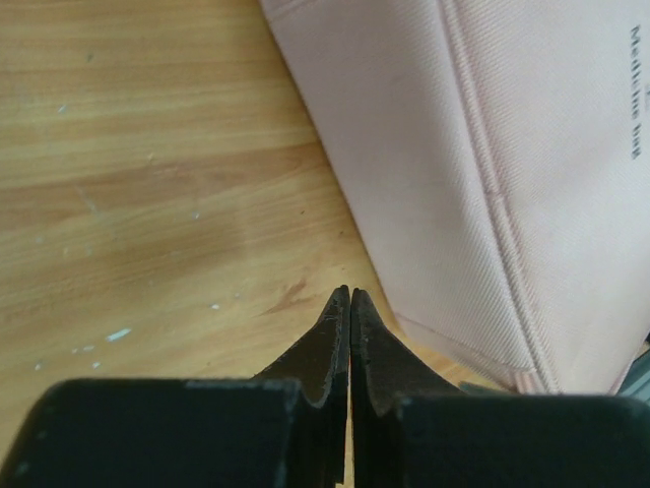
<question>Is the point at (x=403, y=205) or the point at (x=464, y=95) the nearer one?</question>
<answer>The point at (x=464, y=95), by the look of it.</answer>
<question>Where along the depth axis is the point at (x=488, y=237), counting from the camera (mm)?</question>
<answer>That's 150 mm.</answer>
<question>Answer this for the image: the point at (x=310, y=202) closer to the camera than the point at (x=548, y=289)?</question>
<answer>no</answer>
<question>Checking: how far is the point at (x=161, y=209) from my camera right now (mm)?</question>
<answer>Around 174 mm.</answer>
